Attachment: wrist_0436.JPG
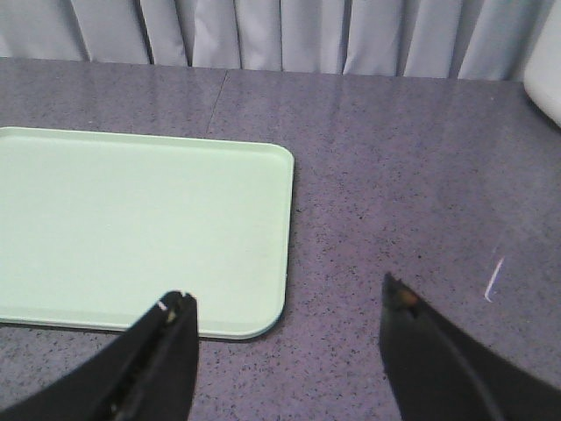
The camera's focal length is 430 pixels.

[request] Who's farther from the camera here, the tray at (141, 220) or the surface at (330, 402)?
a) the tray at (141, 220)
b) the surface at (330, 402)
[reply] a
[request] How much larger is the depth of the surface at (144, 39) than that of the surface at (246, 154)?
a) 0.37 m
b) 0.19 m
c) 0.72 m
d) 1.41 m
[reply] b
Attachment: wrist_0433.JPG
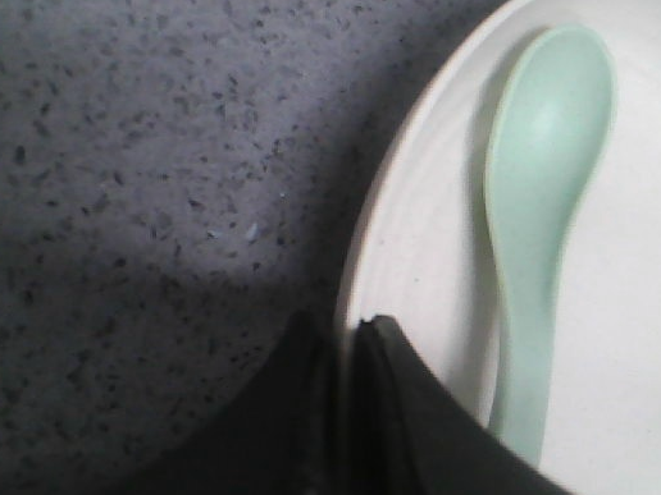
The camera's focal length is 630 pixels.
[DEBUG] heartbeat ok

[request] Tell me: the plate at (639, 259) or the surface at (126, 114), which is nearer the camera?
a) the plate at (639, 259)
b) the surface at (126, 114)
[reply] b
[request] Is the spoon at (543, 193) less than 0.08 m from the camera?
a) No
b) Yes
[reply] a
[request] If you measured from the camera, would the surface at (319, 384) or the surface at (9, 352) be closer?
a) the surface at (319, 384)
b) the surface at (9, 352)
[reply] a
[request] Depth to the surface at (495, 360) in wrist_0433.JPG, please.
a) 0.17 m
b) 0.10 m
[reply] a
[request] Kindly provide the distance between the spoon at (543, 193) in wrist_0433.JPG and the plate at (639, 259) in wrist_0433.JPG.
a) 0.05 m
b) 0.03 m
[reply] a
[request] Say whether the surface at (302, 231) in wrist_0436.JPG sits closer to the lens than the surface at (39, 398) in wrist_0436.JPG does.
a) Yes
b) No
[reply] b
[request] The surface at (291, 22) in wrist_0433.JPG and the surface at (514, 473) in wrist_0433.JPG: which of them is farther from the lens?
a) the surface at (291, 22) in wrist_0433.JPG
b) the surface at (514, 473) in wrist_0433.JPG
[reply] a
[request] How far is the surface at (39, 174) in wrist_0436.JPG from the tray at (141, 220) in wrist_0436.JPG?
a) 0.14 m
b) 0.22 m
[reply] a
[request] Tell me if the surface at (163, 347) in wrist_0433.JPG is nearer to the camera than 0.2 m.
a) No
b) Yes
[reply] b
